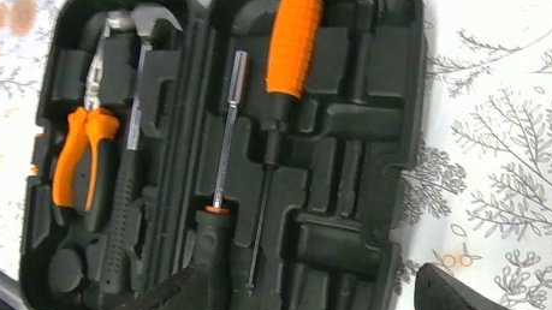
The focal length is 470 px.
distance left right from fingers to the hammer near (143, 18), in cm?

12 left

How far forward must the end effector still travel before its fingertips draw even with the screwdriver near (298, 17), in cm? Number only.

18

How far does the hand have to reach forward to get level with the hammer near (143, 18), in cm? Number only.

24

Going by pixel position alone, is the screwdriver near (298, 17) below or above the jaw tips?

above

